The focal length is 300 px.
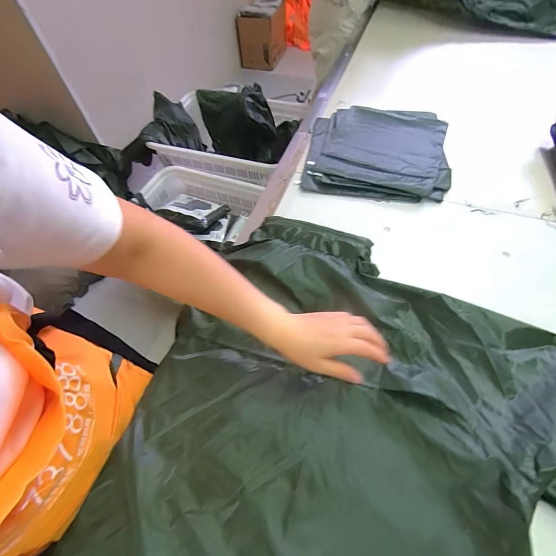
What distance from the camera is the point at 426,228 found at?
0.623m

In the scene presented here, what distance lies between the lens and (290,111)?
5.653 ft

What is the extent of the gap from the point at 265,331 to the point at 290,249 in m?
0.216

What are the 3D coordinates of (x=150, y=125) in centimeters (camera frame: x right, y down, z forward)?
(-65.4, -78.1, 153.4)

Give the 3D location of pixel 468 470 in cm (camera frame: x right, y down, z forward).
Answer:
(22.7, 22.9, 35.9)

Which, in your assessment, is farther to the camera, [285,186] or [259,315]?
[285,186]

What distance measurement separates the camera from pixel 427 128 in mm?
777

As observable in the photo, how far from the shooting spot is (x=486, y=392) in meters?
0.414

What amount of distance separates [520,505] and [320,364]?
25.9 cm

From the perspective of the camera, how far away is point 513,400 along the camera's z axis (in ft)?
1.317

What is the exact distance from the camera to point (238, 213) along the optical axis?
1435 mm

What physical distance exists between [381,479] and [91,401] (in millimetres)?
373

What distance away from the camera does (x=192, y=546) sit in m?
0.341

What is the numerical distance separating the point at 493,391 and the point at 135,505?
0.492m

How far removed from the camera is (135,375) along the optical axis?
52.4cm

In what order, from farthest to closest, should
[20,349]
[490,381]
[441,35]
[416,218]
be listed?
[441,35]
[416,218]
[490,381]
[20,349]

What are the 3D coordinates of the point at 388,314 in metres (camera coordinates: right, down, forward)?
(0.175, 0.058, 0.478)

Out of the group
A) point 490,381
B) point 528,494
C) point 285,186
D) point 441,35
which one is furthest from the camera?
point 441,35

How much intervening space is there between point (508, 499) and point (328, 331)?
26.8cm

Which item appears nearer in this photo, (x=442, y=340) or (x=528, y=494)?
(x=528, y=494)

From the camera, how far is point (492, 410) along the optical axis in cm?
39.8

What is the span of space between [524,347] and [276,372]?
0.367m

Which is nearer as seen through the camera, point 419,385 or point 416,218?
point 419,385
